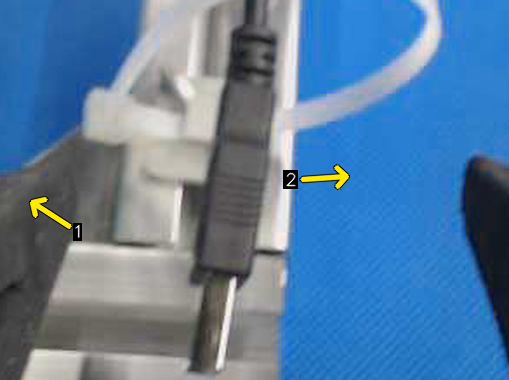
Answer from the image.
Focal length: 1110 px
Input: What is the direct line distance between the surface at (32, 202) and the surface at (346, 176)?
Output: 98 millimetres
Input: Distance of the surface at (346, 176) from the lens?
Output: 221 millimetres
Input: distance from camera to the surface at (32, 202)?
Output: 133 millimetres
